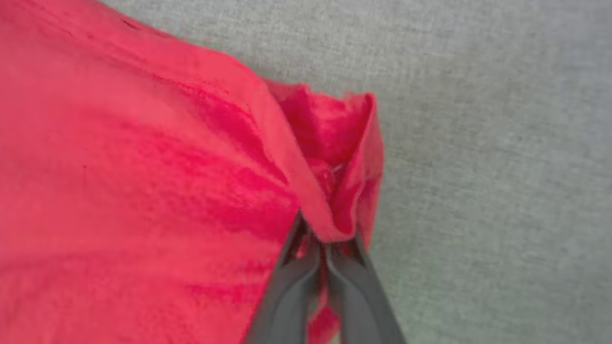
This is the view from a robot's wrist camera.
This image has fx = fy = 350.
Estimate the distance from the camera to the point at (549, 323). Use centimetres.

Approximately 12.3 centimeters

How far does the camera sit from the point at (436, 222), in centimetres?

Approximately 13.1 centimeters

What depth does the camera see the point at (592, 48) at, in centimetres?

Approximately 13.3 centimeters

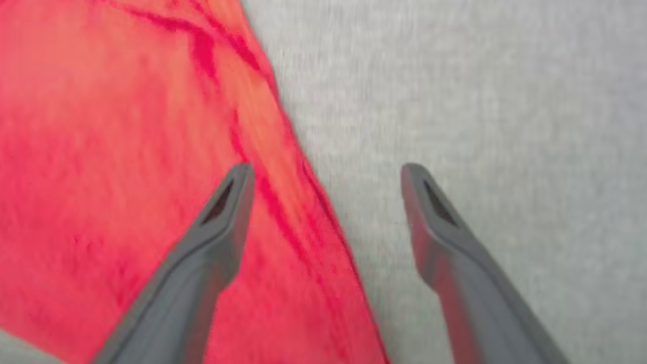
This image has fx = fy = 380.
Estimate the distance from the camera to the point at (127, 188). Use centimetres.

Approximately 18.7 centimeters

How far does the camera sit from the point at (236, 4), in centimetres?

Approximately 18.8 centimeters

What depth does the camera see the point at (151, 203) at, in centimetres?

Approximately 18.5 centimeters

